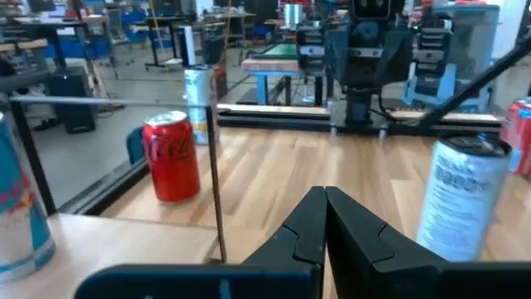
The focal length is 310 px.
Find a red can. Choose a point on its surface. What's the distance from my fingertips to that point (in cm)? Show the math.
Where the fingertips would meet: pixel (326, 202), depth ≈ 11.0 cm
Red can: pixel (168, 129), depth ≈ 40.3 cm
Ahead = object depth − fingertip depth = 40.3 − 11.0 = 29.3 cm
Right of the fingertips ≈ -18.0 cm
Down from the fingertips ≈ -4.4 cm
Distance = √(ahead² + right² + down²) = √(29.3² + (-18.0)² + (-4.4)²) = 34.7 cm
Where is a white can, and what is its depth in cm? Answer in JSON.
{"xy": [469, 167], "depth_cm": 23.3}
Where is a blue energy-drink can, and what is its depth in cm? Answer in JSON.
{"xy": [23, 241], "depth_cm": 25.6}
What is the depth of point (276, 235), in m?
0.069
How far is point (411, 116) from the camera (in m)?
0.743
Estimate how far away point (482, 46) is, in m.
2.424
